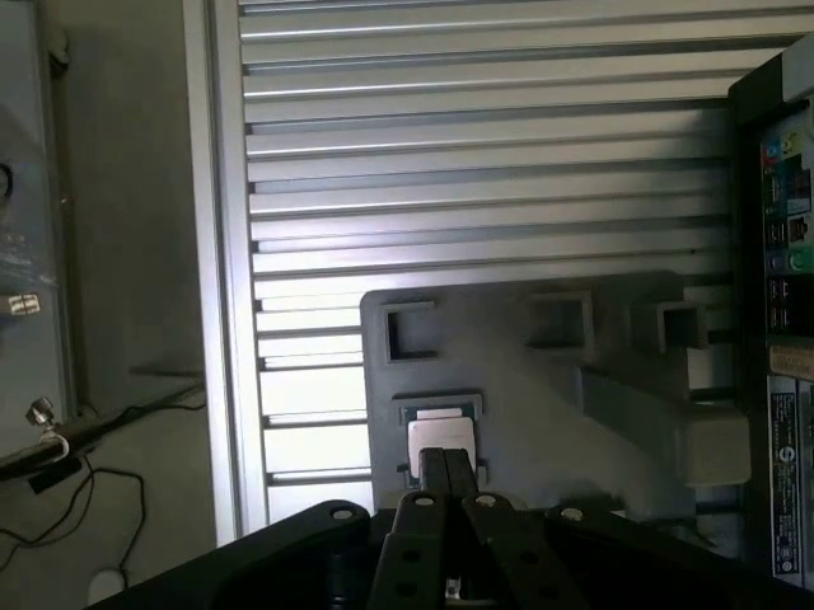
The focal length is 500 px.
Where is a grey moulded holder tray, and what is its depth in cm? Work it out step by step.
Pixel: (555, 378)
Opposite edges: (367, 413), (687, 392)
Apparent size = √((687 − 367)² + (413 − 392)²) = 321 px
Actual size ≈ 21.4 cm
Depth = focal length × actual size / apparent size = 500 × 21.4 / 321 = 33.3 cm
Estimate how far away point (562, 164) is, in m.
0.333
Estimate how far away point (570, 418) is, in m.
0.330
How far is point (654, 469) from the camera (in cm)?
33.2
